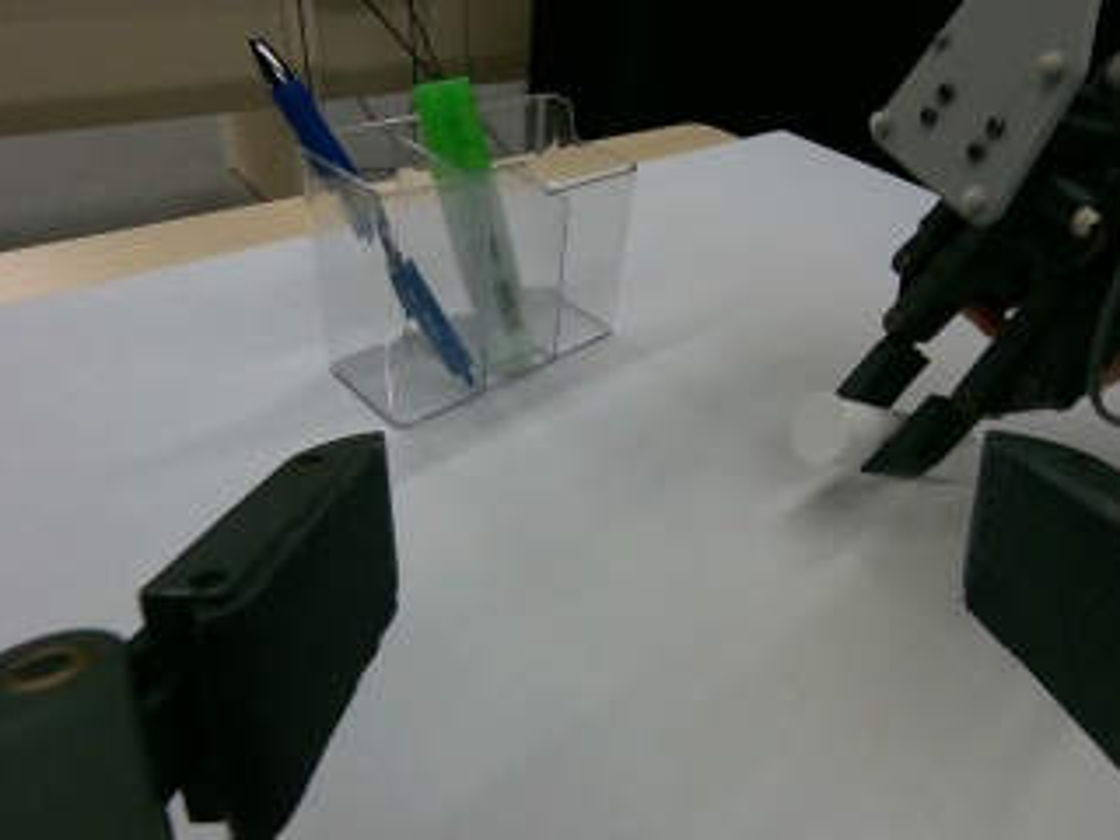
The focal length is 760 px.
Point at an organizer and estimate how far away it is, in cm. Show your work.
Pixel: (544, 208)
Endpoints: (316, 286), (623, 233)
Span in pixels = √((623 − 316)² + (286 − 233)²) = 312 px
True span ≈ 13.2 cm
Distance from the camera = focal length × true span ÷ span in pixels = 760 × 13.2 ÷ 312 = 32.2 cm
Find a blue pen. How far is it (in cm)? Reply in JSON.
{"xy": [292, 96], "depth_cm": 26.2}
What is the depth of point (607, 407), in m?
0.336
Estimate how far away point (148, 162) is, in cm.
201.7
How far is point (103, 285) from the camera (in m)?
0.367
